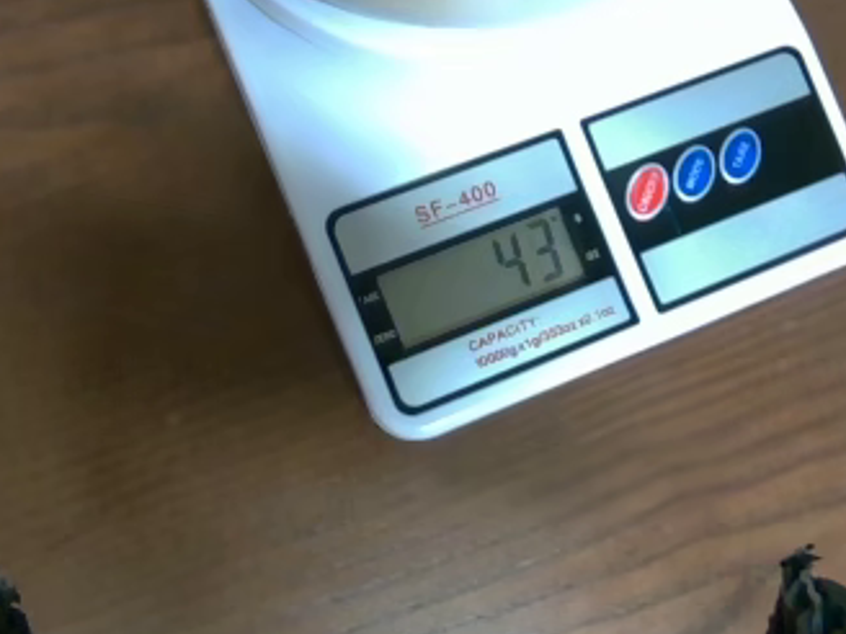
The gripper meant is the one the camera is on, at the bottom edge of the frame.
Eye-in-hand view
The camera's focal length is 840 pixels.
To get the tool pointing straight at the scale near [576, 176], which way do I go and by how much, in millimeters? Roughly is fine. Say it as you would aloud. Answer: Forty-six millimetres to the right and eleven millimetres up.
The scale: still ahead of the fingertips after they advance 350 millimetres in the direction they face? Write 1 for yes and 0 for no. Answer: 0
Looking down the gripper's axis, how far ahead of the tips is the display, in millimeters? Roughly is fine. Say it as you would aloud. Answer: One hundred thirty-one millimetres.
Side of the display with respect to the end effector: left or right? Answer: Right.
